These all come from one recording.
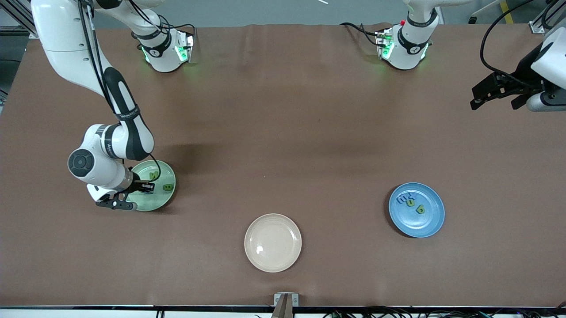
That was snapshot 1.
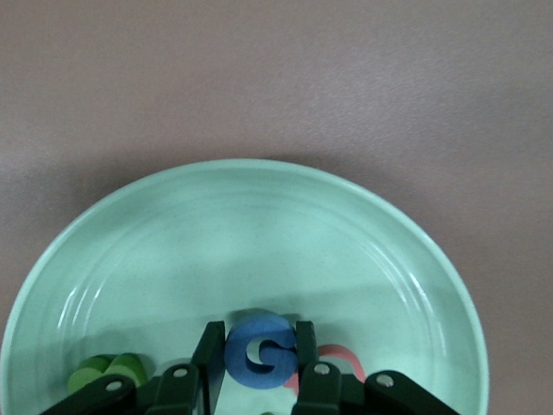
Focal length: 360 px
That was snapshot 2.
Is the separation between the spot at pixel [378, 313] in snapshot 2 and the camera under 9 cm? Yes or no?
no

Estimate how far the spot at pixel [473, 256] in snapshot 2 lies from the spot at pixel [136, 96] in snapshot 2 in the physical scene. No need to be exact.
As the crow flies, the spot at pixel [136, 96] in snapshot 2 to the spot at pixel [473, 256] in snapshot 2 is 17 cm.

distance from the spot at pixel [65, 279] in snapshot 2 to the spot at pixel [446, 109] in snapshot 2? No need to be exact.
The distance from the spot at pixel [65, 279] in snapshot 2 to the spot at pixel [446, 109] in snapshot 2 is 18 cm.

